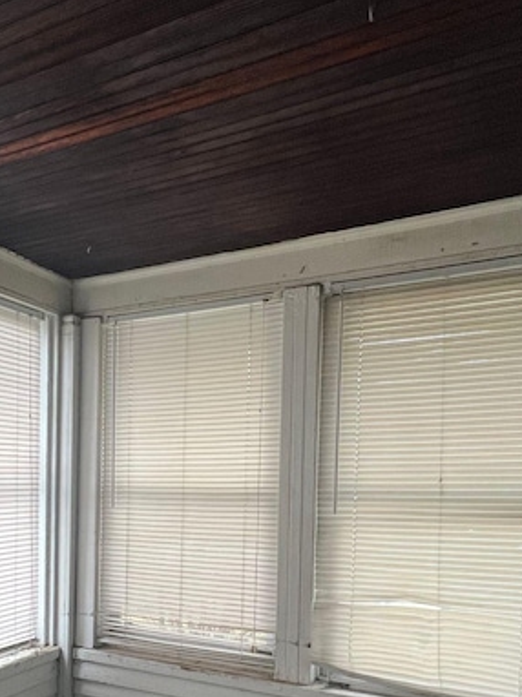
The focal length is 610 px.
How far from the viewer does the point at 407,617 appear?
7.48 feet

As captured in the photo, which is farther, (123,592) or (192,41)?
(123,592)

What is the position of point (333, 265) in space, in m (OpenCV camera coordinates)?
(0.26, -0.28, 2.68)

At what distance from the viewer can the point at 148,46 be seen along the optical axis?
1.62m

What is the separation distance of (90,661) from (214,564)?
2.63 ft

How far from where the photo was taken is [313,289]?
2673 mm

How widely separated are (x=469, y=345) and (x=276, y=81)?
121 centimetres

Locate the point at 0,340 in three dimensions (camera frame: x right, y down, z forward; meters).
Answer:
(-1.18, -0.02, 2.69)

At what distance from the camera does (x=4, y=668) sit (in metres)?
2.28

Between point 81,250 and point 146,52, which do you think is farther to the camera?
point 81,250

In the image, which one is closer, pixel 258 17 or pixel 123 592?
pixel 258 17

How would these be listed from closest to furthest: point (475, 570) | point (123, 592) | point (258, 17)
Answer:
1. point (258, 17)
2. point (475, 570)
3. point (123, 592)

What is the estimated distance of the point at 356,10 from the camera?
1.57 metres

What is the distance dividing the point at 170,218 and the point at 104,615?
5.98ft

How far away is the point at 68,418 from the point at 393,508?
1572 millimetres

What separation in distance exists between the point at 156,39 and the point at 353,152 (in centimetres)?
75

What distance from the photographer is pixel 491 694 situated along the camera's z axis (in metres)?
2.11

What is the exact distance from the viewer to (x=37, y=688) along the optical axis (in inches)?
96.8

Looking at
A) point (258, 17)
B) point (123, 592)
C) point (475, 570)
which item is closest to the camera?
point (258, 17)

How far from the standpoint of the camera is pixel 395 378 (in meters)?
2.53

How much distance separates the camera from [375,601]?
234 centimetres

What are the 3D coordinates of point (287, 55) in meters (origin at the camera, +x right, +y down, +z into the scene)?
(0.04, -0.65, 1.68)

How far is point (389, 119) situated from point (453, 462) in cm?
118
